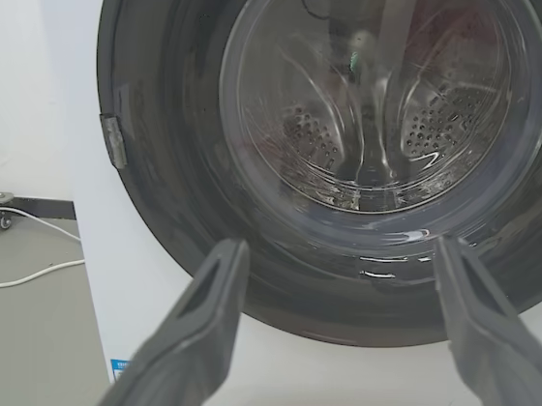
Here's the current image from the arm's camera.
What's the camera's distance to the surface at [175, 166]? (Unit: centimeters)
46.5 cm
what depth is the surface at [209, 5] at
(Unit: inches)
16.2 in
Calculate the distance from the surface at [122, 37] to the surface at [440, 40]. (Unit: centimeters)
27.6 cm
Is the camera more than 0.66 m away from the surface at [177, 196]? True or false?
false
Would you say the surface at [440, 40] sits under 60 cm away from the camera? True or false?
true
